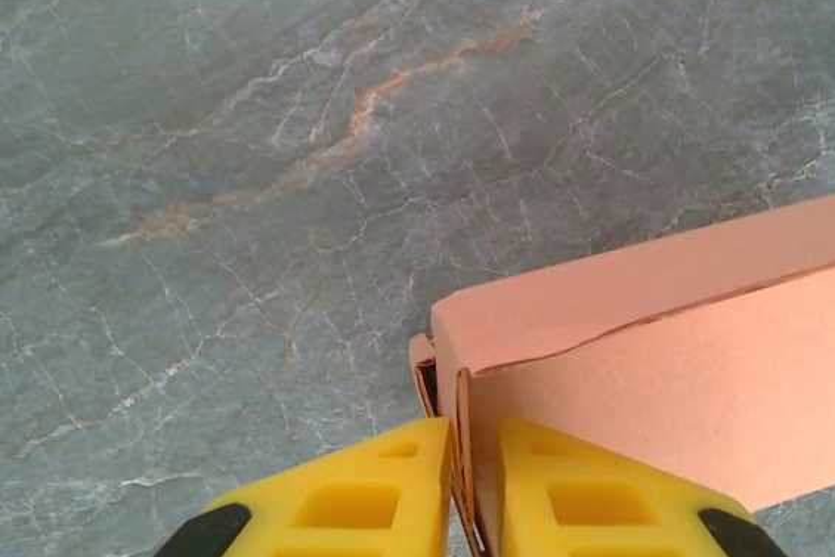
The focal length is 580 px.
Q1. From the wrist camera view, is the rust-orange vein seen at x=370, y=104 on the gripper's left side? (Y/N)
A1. Y

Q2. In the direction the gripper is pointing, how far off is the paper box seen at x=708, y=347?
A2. Around 13mm forward.

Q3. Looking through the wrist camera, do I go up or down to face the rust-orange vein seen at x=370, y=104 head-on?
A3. Up, as the camera sees it.

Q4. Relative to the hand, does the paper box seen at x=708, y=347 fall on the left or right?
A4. From what I can see, right.

